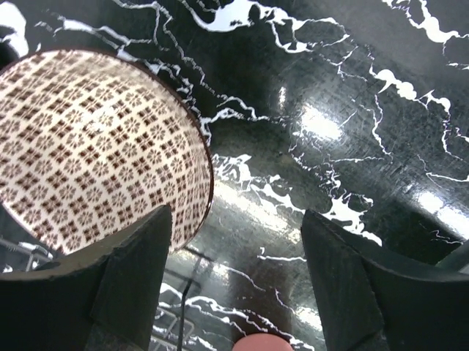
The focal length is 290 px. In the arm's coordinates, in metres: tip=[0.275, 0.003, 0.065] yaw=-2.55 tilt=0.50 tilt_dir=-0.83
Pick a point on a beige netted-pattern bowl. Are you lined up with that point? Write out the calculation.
Beige netted-pattern bowl: at (103, 146)
Where the gripper would land: (241, 175)
Offset right in the image ≈ -0.088 m
Offset up in the image ≈ 0.024 m
Image right, in the arm's axes = (cos(yaw), sin(yaw)) = (cos(-2.55), sin(-2.55)) = (-0.830, -0.558)
Image up, in the arm's axes = (-sin(yaw), cos(yaw)) = (0.558, -0.830)
Move = offset right * image right + offset up * image up = -0.088 * (-0.830, -0.558) + 0.024 * (0.558, -0.830) = (0.086, 0.029) m
Goal = tip + move = (0.275, 0.003) + (0.086, 0.029) = (0.361, 0.032) m
Length of the move = sqrt(0.086^2 + 0.029^2) = 0.091 m
Lined up (within 0.02 m)? 0.091 >= 0.02, so no
